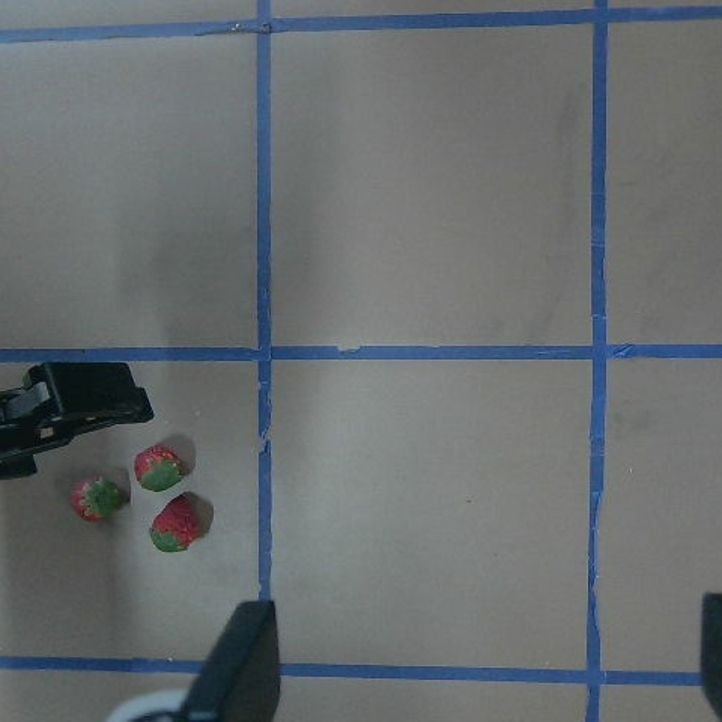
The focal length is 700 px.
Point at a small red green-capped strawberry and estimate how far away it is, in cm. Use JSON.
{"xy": [97, 497], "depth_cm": 49.9}
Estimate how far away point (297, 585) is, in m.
0.521
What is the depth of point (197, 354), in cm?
51.7
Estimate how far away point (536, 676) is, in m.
0.515
